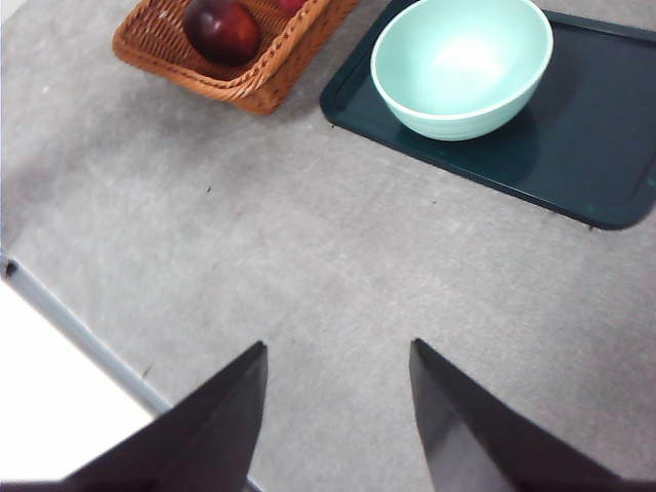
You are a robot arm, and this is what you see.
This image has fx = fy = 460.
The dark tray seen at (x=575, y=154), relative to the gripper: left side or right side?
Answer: right
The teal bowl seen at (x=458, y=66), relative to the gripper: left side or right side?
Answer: right
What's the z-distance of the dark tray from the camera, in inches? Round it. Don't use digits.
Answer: thirteen inches
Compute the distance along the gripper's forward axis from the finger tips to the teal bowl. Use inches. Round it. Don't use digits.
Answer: twelve inches
